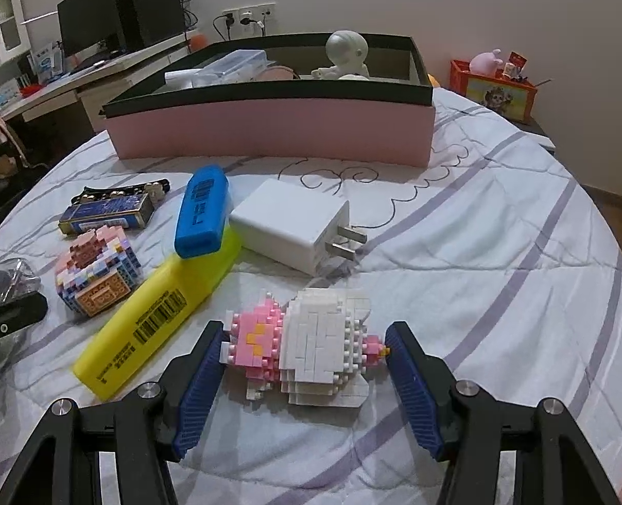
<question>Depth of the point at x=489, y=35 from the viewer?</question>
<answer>0.896 m or so.</answer>
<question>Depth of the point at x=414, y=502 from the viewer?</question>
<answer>0.076 m or so.</answer>
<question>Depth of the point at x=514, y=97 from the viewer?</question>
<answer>0.884 m or so.</answer>
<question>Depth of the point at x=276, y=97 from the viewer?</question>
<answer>0.191 m or so.</answer>
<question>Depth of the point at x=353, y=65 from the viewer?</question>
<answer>0.280 m or so.</answer>
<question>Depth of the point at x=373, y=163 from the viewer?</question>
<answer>0.207 m or so.</answer>
